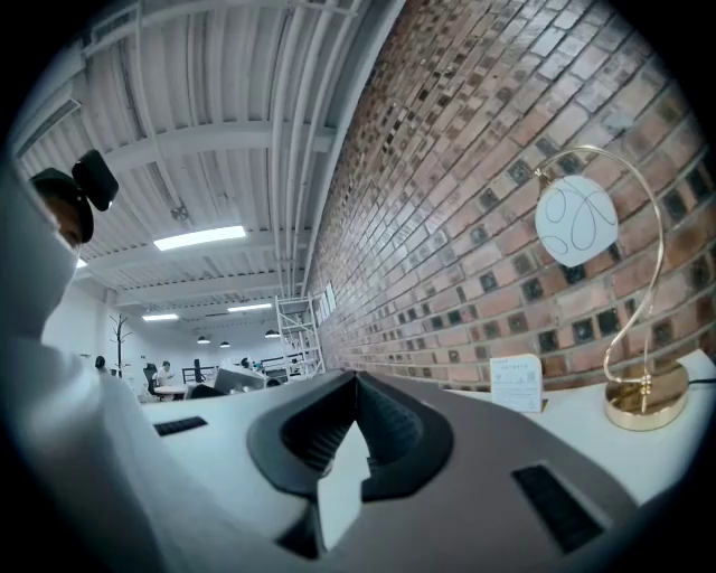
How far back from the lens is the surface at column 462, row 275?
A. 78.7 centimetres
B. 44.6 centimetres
B. 44.6 centimetres
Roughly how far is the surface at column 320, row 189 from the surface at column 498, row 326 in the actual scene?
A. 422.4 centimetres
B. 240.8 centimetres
B. 240.8 centimetres
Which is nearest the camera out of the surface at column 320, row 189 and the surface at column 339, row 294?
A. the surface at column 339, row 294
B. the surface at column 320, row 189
A. the surface at column 339, row 294
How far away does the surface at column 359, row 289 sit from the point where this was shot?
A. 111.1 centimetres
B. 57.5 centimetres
A. 111.1 centimetres
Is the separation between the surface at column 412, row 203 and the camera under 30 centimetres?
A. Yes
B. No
B. No
